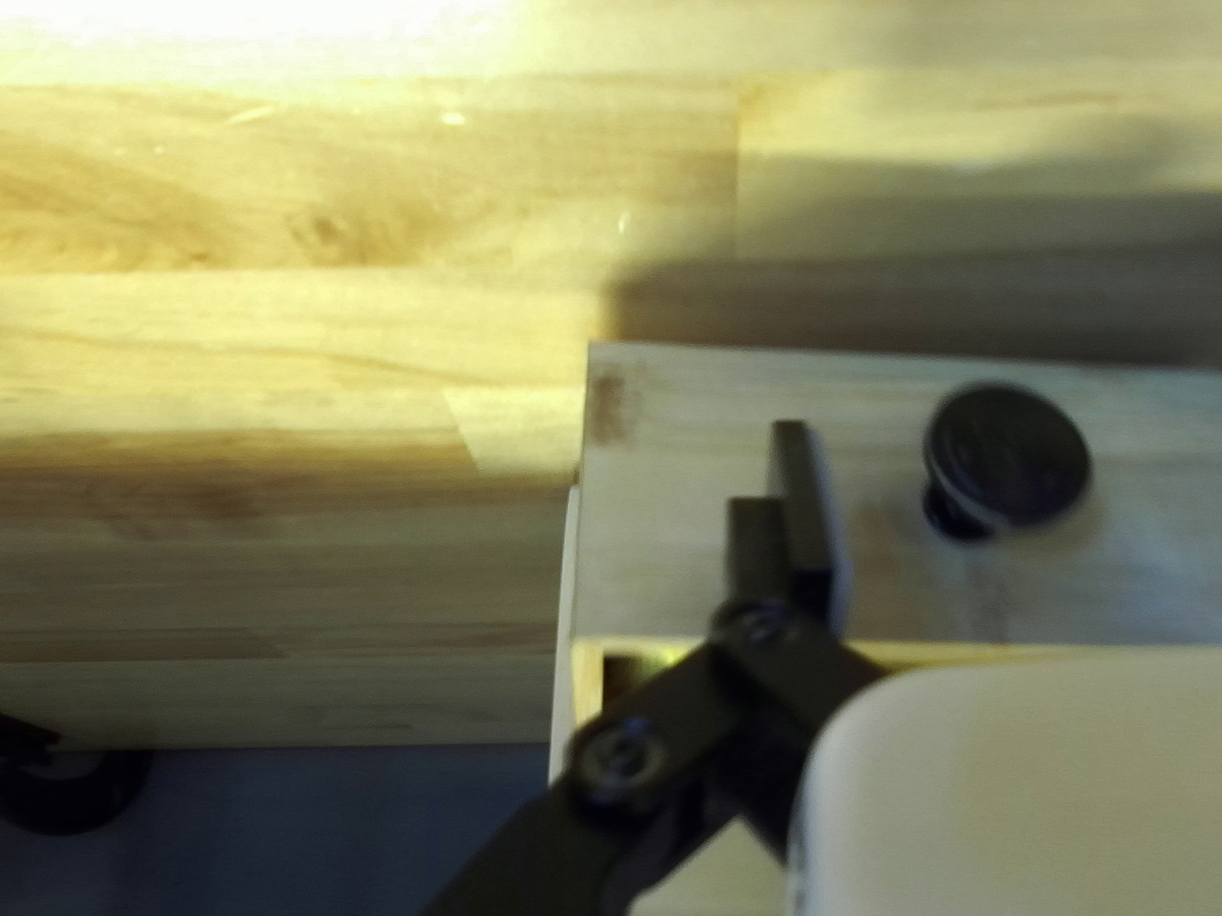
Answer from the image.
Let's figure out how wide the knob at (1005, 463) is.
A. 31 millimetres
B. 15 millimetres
A
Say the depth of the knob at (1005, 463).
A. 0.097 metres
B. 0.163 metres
B
